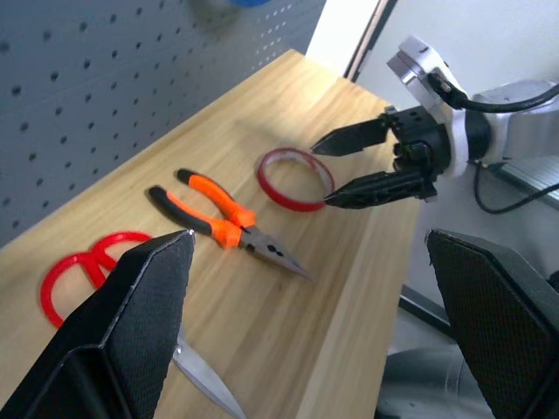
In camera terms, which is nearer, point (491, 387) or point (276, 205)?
point (491, 387)

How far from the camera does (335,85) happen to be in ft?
1.85

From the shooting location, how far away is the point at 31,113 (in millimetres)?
212

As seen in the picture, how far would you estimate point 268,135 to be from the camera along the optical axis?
41.3 cm

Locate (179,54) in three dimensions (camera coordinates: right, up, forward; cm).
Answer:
(-9.3, 15.0, 32.5)

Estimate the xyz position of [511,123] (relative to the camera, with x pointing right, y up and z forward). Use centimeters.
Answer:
(18.8, 7.2, 27.2)

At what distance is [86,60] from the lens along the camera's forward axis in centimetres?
23.5

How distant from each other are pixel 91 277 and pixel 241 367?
125 mm

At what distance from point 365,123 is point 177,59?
19.2 cm

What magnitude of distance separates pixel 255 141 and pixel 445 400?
1.197ft

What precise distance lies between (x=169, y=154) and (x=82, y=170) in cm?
8.7

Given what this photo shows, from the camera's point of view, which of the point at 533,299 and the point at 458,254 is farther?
the point at 458,254

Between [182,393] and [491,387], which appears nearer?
[491,387]

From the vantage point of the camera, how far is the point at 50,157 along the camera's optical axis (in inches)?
9.59

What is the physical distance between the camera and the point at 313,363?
0.837 feet

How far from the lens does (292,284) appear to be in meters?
0.29

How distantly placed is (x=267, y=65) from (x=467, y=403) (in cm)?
51.1

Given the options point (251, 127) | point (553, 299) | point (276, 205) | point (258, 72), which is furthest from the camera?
point (258, 72)

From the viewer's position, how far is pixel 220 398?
22.2cm

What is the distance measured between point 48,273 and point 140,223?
0.08 meters

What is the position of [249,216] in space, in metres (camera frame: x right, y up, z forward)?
(-0.026, -0.004, 0.317)

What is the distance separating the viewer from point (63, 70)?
219 millimetres

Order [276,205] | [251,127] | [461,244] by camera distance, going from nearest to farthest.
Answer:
1. [461,244]
2. [276,205]
3. [251,127]
